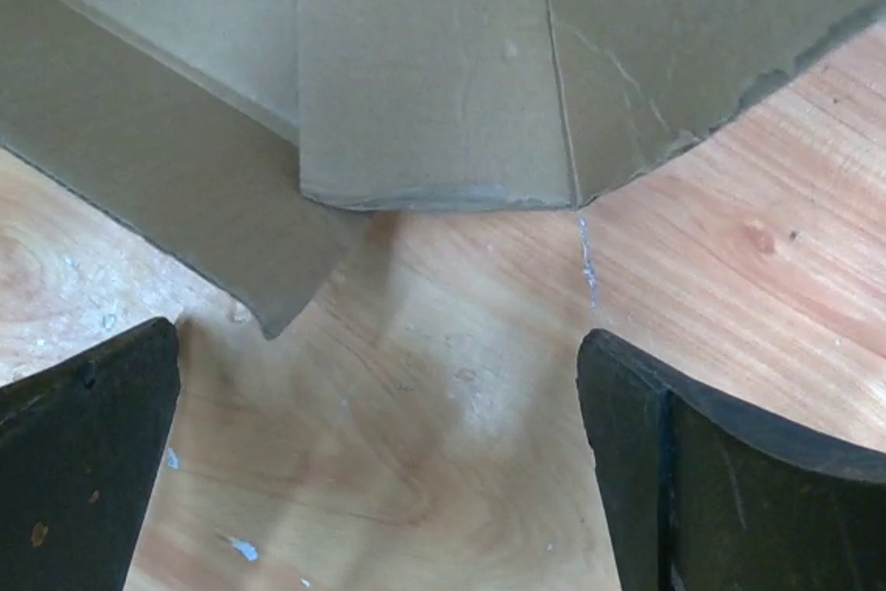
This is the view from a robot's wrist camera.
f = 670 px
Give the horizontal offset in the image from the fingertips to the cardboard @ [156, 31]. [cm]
Estimate: 5.3 cm left.
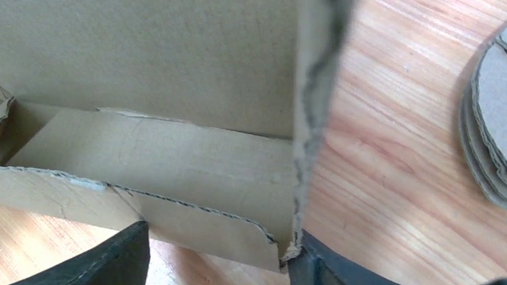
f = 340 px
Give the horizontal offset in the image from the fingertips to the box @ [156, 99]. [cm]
Estimate: 2.8 cm left.
